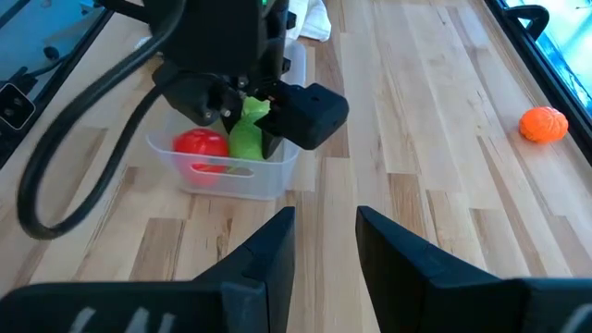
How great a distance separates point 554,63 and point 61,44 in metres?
0.792

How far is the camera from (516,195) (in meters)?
0.358

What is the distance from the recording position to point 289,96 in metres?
0.264

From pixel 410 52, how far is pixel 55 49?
1.831ft

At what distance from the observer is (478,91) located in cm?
46.2

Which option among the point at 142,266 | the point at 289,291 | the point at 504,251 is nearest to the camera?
the point at 289,291

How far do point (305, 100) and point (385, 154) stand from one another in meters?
0.161

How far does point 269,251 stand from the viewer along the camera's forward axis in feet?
0.231

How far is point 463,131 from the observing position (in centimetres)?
41.1

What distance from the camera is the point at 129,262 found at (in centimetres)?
28.8

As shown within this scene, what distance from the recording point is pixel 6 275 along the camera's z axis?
0.275 metres

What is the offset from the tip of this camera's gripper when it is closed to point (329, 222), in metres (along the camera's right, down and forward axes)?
(0.020, 0.039, 0.215)

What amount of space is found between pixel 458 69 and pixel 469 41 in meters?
0.096

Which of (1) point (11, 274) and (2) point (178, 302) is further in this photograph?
(1) point (11, 274)

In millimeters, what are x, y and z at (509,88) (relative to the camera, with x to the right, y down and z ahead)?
(329, -127, 470)

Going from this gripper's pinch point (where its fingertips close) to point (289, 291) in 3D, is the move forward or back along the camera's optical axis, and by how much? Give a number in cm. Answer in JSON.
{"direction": "back", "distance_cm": 2.3}

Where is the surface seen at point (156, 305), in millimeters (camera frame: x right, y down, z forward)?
(-17, 16, 35)

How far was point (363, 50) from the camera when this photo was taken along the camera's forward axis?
0.504m

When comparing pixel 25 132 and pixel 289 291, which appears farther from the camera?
pixel 25 132

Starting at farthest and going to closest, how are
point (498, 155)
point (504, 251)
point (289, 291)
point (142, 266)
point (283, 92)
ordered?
point (498, 155) → point (504, 251) → point (142, 266) → point (283, 92) → point (289, 291)

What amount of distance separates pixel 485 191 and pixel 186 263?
0.346m

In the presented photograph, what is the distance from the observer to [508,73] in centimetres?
49.2

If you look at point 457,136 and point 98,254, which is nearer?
point 98,254

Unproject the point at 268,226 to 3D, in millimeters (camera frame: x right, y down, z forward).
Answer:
(-9, 17, 87)

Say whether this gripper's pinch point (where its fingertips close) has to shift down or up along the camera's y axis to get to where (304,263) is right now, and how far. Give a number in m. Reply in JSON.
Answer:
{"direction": "down", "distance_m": 0.075}

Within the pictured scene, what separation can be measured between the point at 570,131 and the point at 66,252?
2.092 ft

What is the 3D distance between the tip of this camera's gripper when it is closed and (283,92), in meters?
0.179
